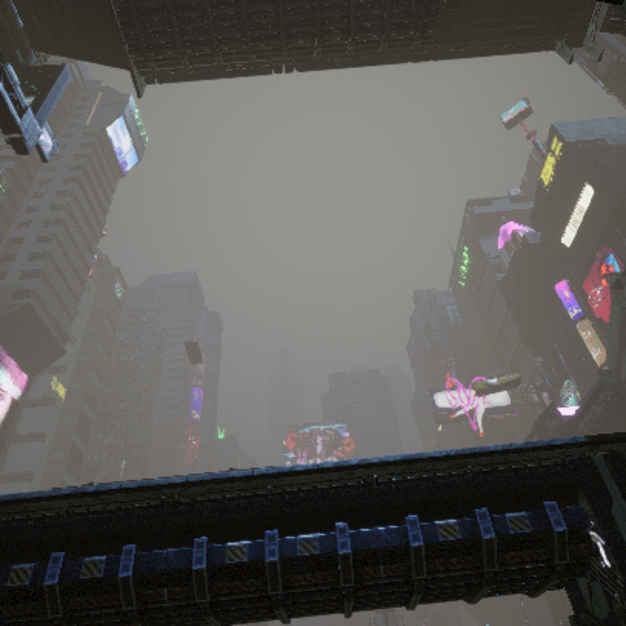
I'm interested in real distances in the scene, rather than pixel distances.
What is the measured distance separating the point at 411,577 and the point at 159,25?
19.0m

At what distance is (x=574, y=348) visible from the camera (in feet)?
183

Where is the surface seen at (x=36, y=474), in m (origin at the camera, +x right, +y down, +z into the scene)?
(-39.38, 22.96, 70.89)

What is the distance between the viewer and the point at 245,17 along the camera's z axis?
1762 centimetres

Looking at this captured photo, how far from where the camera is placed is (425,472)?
33.7 ft

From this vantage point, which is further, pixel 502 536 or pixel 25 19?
pixel 25 19

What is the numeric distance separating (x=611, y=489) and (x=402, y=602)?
4.79 metres

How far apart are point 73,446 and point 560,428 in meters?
69.2

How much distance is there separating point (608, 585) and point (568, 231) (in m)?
49.9

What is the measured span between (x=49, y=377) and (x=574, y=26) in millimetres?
83007

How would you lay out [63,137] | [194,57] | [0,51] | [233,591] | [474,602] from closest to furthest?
1. [233,591]
2. [474,602]
3. [0,51]
4. [194,57]
5. [63,137]

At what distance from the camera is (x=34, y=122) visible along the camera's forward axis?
18.1m

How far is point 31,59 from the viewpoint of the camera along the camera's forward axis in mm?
22285

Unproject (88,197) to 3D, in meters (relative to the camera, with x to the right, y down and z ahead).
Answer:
(-31.62, -16.32, 69.44)

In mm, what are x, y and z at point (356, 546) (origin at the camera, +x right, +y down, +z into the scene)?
(810, 4343, 9228)

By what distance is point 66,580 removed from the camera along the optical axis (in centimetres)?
918

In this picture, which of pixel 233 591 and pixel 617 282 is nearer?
pixel 233 591

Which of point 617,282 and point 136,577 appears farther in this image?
point 617,282

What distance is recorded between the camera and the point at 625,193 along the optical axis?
45832 mm

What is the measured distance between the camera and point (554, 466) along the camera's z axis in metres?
10.6

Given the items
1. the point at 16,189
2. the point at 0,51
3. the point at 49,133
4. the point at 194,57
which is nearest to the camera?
the point at 0,51

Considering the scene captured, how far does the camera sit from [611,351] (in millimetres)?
31834

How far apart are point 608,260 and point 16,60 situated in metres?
45.8
